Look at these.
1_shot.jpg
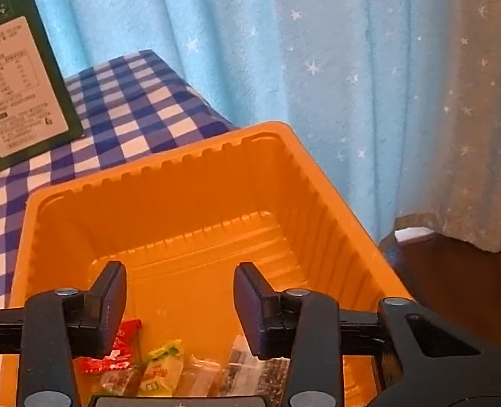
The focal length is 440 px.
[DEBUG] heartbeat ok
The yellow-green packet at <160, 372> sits 25.5 cm from the camera.
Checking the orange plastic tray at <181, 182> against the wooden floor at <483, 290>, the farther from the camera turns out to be the wooden floor.
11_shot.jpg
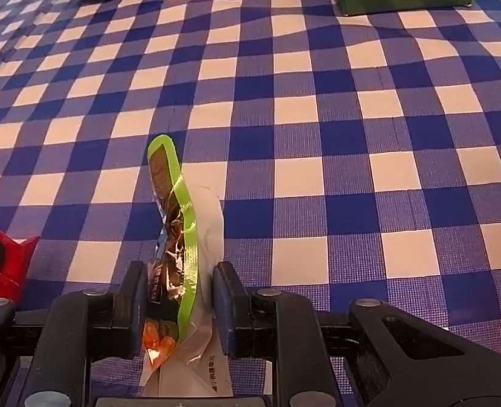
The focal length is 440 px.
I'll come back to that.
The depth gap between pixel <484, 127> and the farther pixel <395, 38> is 6.4 cm.
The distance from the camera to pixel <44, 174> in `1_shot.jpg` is 46.5 cm.
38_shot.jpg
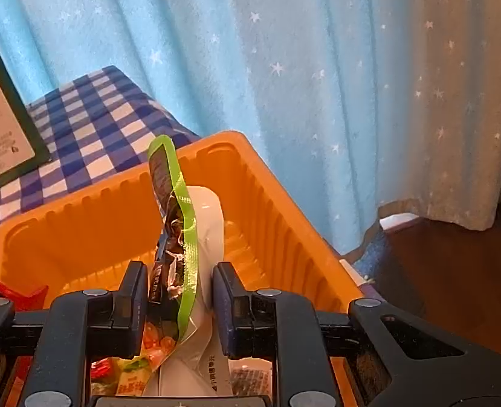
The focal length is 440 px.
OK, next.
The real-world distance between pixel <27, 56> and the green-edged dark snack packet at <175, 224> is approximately 75.1 cm.
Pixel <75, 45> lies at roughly 72.1 cm from the camera.
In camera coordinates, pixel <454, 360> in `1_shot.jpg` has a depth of 7.0 cm.
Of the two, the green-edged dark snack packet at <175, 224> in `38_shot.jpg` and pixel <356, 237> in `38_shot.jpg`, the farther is pixel <356, 237> in `38_shot.jpg`.
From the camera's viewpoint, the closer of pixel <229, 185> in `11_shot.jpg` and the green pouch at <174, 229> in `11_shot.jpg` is the green pouch at <174, 229> in `11_shot.jpg`.
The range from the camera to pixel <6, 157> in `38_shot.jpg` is 49.2 cm.
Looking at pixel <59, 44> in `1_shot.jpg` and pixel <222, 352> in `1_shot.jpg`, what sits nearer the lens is pixel <222, 352> in `1_shot.jpg`.
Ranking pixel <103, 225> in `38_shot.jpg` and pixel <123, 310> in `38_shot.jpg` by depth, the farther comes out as pixel <103, 225> in `38_shot.jpg`.
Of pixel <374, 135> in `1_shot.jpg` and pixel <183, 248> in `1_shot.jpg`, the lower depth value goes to pixel <183, 248> in `1_shot.jpg`.
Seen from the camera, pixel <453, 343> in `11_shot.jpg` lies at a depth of 7.6 cm.
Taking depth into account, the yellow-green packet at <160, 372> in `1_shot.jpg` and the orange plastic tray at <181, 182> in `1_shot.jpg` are 15.6 cm apart.
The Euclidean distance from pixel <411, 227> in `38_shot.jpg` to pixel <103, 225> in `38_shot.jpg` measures 117.0 cm.
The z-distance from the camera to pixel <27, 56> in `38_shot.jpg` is 73.1 cm.
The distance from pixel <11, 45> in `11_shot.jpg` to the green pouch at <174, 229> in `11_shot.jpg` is 42.5 cm.
